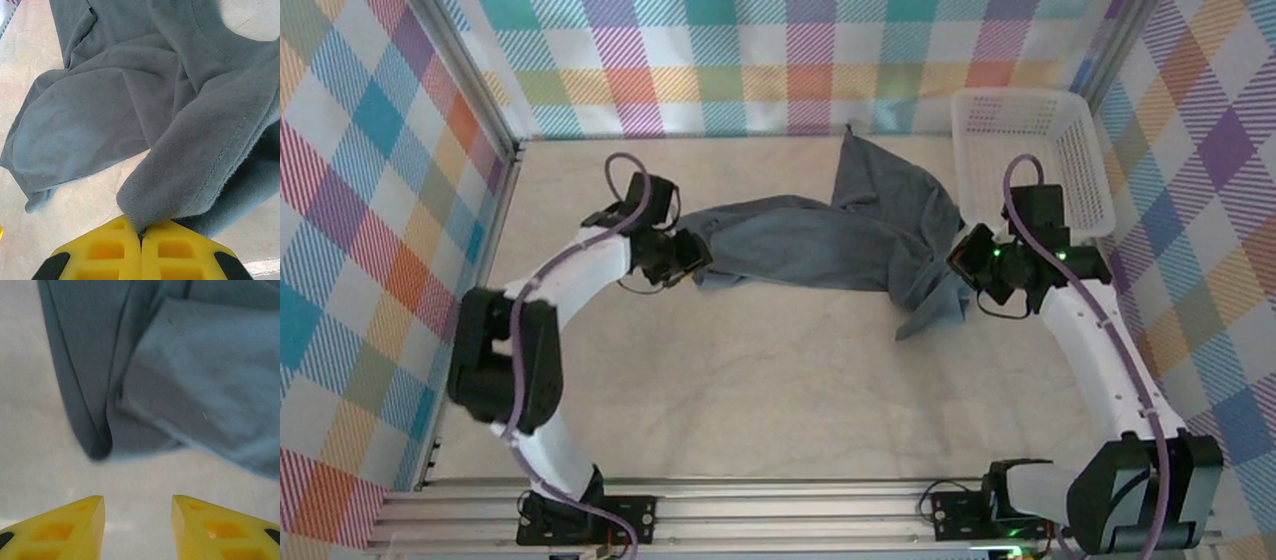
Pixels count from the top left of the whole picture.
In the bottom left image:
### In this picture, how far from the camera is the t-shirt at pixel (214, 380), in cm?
18.2 cm

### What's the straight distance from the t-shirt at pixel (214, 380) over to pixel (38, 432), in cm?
13.5 cm

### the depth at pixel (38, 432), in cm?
14.3 cm

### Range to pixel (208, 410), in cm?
18.8 cm

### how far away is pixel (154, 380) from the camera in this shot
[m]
0.170 m

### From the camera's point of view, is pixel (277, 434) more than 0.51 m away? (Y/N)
N

